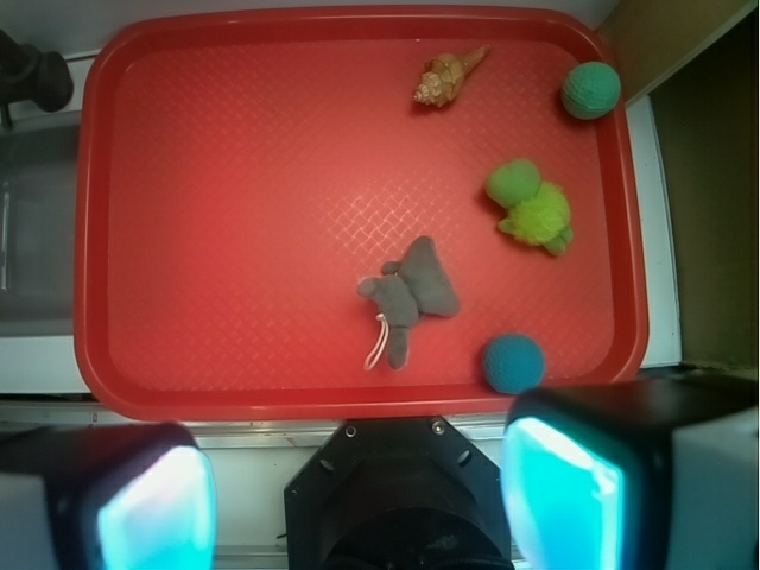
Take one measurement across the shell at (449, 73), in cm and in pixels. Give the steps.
Physical size ≈ 2.8 cm
Edge pixels: (431, 60), (463, 83)
Size in the image = √((463 - 431)² + (83 - 60)²) = 39 px
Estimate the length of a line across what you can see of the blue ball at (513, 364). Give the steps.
Physical size ≈ 4.2 cm
Edge pixels: (483, 364), (545, 364)
Size in the image = 545 - 483 = 62 px
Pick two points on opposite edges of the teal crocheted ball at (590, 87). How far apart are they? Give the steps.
Physical size ≈ 3.9 cm
Edge pixels: (582, 65), (600, 116)
Size in the image = √((600 - 582)² + (116 - 65)²) = 54 px
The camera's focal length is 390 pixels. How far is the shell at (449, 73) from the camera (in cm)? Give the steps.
Depth = focal length · physical size / size in the image = 390 · 2.8 / 39 = 28.0 cm
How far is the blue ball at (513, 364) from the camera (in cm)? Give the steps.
Depth = focal length · physical size / size in the image = 390 · 4.2 / 62 = 26.4 cm
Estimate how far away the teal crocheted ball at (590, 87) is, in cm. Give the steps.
Depth = focal length · physical size / size in the image = 390 · 3.9 / 54 = 28.2 cm
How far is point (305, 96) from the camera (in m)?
0.292
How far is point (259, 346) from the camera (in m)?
0.279
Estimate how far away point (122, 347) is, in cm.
27.8
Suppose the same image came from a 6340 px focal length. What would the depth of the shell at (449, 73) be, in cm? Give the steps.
Depth = focal length · physical size / size in the image = 6340 · 2.8 / 39 = 455.2 cm
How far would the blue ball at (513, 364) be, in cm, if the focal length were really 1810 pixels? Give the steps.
Depth = focal length · physical size / size in the image = 1810 · 4.2 / 62 = 122.6 cm
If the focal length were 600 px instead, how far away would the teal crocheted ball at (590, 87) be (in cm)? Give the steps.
Depth = focal length · physical size / size in the image = 600 · 3.9 / 54 = 43.3 cm
